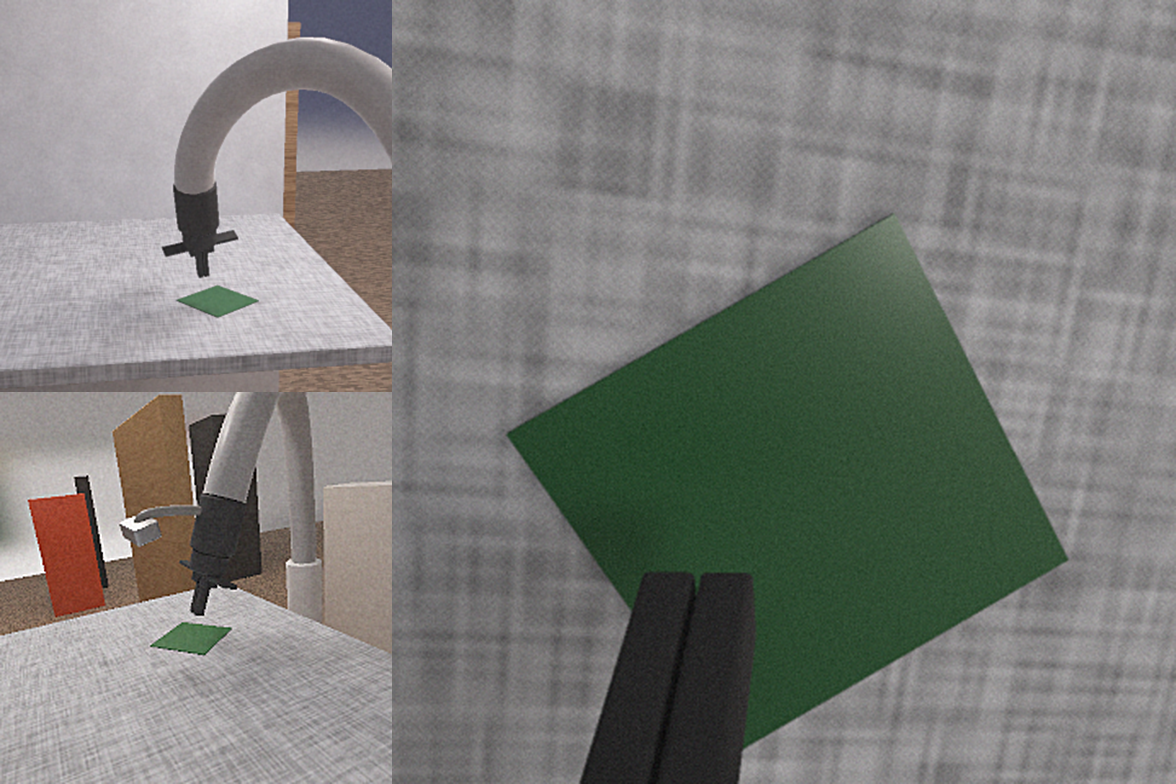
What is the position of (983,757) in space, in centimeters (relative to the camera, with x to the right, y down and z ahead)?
(5.6, 10.2, 21.6)

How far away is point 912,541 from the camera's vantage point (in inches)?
7.73

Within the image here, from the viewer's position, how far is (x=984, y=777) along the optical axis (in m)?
0.218

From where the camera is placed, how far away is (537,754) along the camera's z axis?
20.3 cm

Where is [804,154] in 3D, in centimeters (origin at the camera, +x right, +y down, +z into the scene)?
(0.5, -5.3, 17.5)

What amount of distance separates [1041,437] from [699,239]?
0.320 ft

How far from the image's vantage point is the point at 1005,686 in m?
0.212

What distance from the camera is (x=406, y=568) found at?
189mm

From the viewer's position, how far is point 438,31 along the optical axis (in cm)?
16.3

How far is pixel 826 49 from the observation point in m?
0.170

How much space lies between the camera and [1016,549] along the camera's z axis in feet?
0.655

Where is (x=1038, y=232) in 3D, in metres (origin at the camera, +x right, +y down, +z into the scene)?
(0.061, -0.038, 0.184)

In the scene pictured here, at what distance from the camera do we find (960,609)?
20.2 cm
